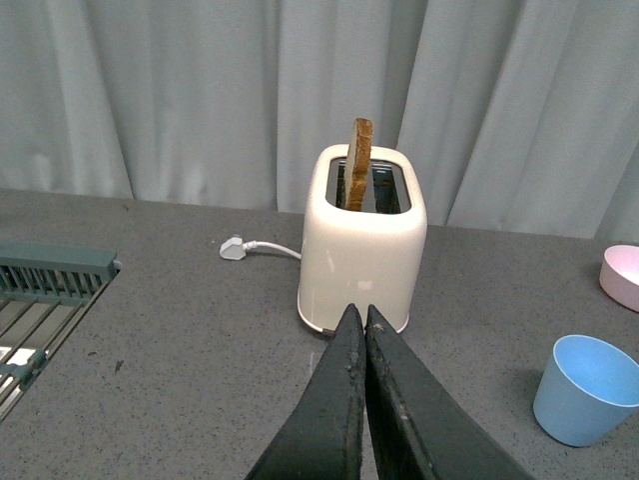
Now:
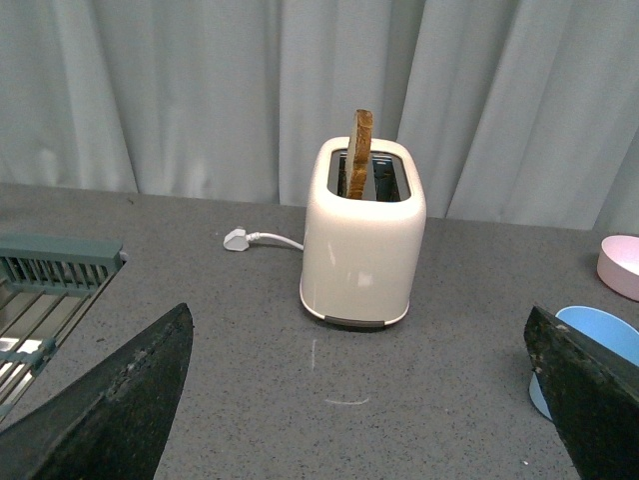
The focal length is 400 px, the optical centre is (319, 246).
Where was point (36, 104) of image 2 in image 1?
[30, 108]
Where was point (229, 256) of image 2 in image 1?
[225, 265]
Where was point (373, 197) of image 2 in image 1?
[373, 208]
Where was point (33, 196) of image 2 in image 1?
[26, 201]
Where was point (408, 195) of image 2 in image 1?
[409, 206]
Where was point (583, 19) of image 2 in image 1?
[586, 26]
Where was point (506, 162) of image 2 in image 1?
[507, 170]
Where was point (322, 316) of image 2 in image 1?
[320, 329]
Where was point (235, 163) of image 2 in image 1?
[232, 169]
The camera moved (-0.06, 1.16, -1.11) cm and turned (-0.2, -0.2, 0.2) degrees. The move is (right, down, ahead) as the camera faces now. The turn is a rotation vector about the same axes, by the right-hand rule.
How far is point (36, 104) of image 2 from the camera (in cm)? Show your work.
Match in image 1: (30, 108)
Lens distortion: small
Corrected for the turn = (30, 108) rotated by (0.2, 0.2, -0.2) degrees = (31, 108)
Shift in x = 31 - 36 = -5 px, too small to triangulate
Depth by eye ≈ 68.5 cm
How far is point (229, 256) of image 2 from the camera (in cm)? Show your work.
Match in image 1: (225, 265)
Lens distortion: small
Corrected for the turn = (225, 265) rotated by (0.2, 0.2, -0.2) degrees = (227, 264)
Shift in y = 264 - 256 = 8 px, too small to triangulate
Depth by eye ≈ 59.8 cm
